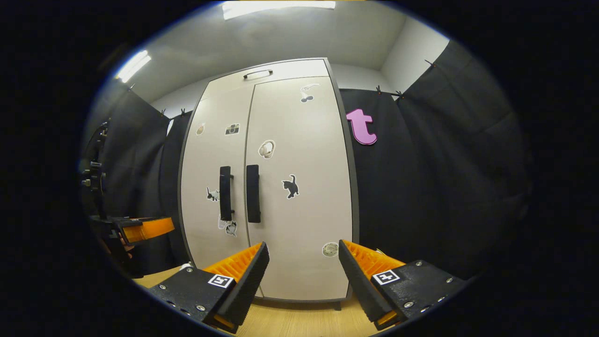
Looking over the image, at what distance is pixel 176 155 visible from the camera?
77.3cm

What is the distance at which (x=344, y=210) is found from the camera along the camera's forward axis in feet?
1.18

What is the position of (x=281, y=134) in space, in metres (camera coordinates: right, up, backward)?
(-0.053, 0.119, -0.403)

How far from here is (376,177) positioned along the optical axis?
2.441 ft

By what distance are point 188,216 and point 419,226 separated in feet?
3.70

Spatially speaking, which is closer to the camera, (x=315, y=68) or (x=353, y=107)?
(x=315, y=68)

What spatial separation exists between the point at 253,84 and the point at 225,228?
587mm

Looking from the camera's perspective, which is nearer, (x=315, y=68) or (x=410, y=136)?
(x=315, y=68)

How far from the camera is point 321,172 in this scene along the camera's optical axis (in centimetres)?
37.7

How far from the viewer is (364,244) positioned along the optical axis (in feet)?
2.29

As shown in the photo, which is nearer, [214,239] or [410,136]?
[214,239]

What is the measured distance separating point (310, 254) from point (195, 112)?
2.316ft

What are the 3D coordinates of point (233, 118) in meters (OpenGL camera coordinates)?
(-0.225, 0.205, -0.439)

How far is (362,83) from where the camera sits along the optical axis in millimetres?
1120

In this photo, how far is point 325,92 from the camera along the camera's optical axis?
16.40 inches

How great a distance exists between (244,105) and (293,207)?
1.354 feet

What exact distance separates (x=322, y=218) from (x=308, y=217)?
0.04 meters

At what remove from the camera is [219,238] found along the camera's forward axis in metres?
0.37

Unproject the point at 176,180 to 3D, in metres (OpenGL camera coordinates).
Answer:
(-0.831, -0.066, -0.747)

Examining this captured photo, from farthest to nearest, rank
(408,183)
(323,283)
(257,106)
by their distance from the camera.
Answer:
(408,183), (257,106), (323,283)

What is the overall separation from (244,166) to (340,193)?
0.27m

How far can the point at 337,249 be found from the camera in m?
0.34

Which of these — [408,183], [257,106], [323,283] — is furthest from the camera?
[408,183]
